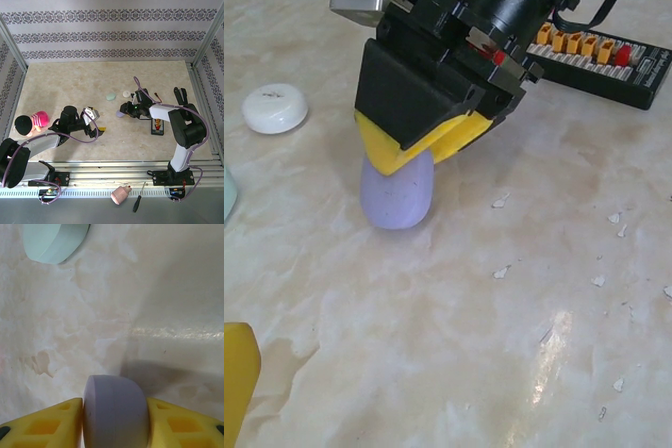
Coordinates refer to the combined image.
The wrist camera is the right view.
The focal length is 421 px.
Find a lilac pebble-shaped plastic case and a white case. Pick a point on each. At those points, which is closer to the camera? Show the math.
Lilac pebble-shaped plastic case: at (395, 193), depth ≈ 24.1 cm
White case: at (275, 107), depth ≈ 31.4 cm
Comparison: 24.1 < 31.4
Closer to the camera: lilac pebble-shaped plastic case
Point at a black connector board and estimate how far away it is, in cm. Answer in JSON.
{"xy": [603, 52], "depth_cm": 34.4}
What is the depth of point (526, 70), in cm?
23.5
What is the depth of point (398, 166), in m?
0.228
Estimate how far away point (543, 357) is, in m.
0.208
